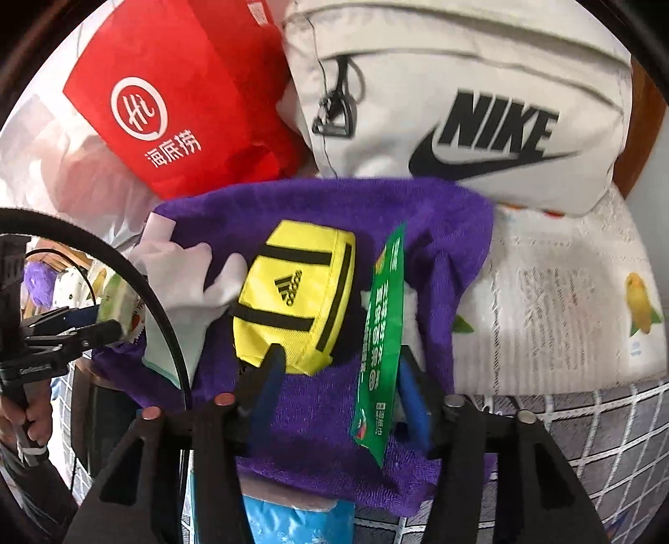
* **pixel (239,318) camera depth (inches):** 6.5
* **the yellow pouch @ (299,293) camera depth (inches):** 6.5
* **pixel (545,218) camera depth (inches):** 6.7
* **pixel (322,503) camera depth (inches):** 3.5
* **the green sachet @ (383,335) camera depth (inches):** 4.8
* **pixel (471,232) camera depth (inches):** 5.5
